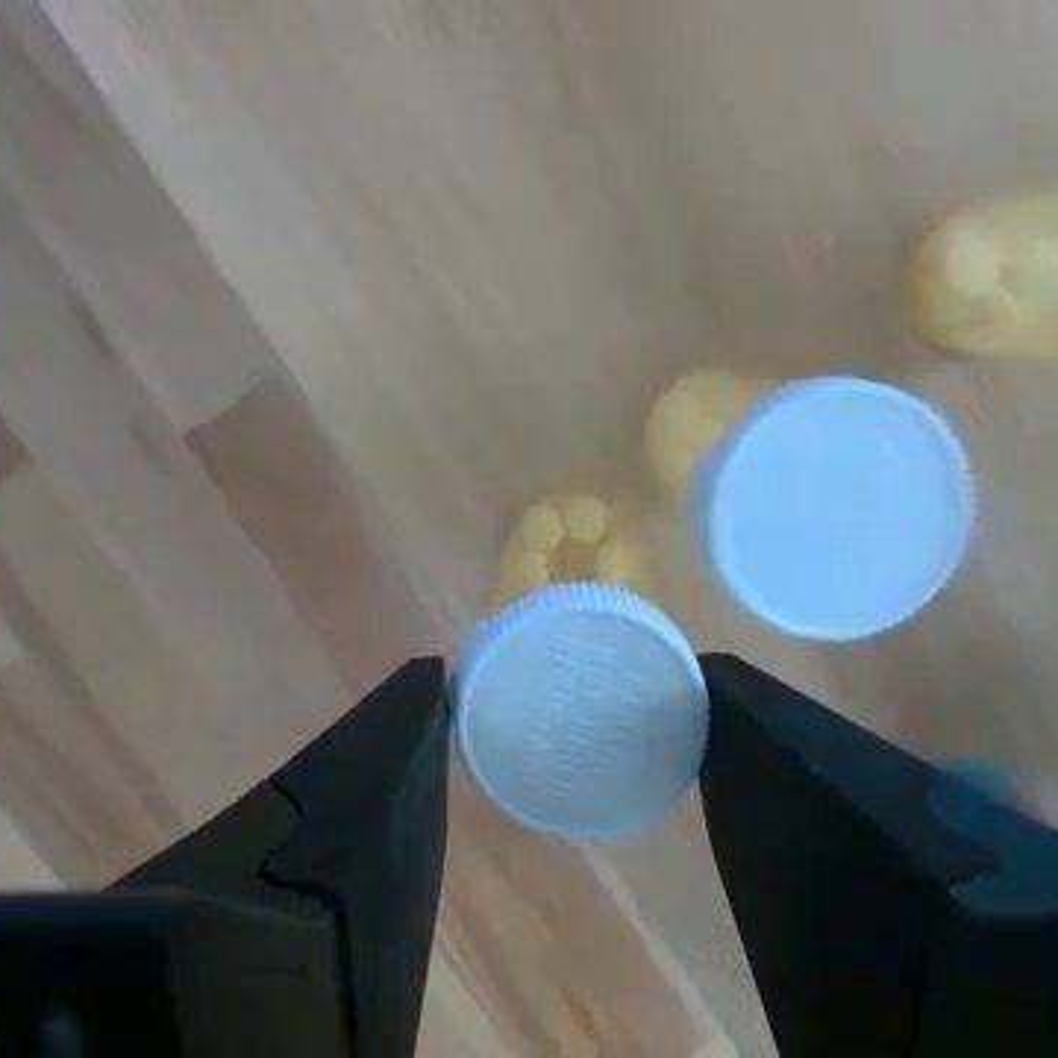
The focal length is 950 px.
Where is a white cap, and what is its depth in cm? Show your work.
Pixel: (583, 706)
Opposite edges: (581, 583), (581, 839)
Size in the image = 839 − 583 = 256 px
Physical size ≈ 2.6 cm
Depth = focal length × physical size ÷ size in the image = 950 × 2.6 ÷ 256 = 9.6 cm
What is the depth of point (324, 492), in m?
0.302
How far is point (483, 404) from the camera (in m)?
0.153
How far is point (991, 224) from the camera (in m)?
0.138
